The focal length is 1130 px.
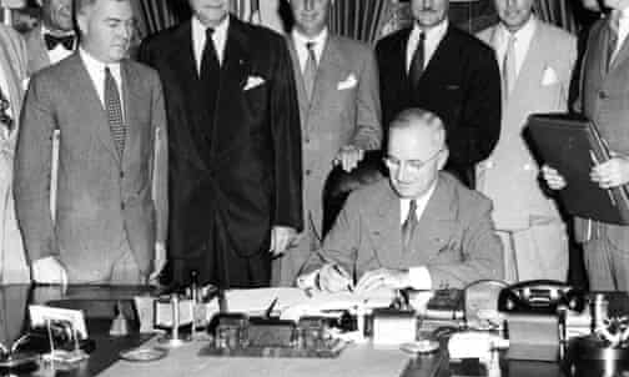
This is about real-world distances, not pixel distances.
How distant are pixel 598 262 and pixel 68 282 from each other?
1.96m

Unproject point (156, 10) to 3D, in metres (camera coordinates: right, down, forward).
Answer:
(-1.02, -1.15, 7.34)

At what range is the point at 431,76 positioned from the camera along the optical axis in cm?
497

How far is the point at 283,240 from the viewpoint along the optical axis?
478 centimetres

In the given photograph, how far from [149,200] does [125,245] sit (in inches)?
8.3

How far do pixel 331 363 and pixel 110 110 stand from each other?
6.07ft

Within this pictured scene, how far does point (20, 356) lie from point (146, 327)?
398 mm

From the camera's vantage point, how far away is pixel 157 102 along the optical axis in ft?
14.6

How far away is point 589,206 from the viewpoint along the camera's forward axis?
13.3 feet

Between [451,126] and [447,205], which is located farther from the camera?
[451,126]

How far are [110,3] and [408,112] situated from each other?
1.26m

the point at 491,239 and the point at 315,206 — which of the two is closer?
the point at 491,239

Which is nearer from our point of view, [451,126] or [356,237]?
[356,237]

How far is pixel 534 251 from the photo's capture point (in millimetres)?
4989

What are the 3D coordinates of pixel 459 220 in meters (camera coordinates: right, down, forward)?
(0.48, 0.10, 3.67)

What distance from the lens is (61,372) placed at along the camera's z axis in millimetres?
2798

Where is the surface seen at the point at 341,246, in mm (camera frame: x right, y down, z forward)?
(91, 195, 3805)

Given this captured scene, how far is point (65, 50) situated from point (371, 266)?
235 cm

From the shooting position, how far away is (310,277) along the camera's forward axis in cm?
362

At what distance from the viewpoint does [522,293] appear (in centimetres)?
301

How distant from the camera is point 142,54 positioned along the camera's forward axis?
4.82 m
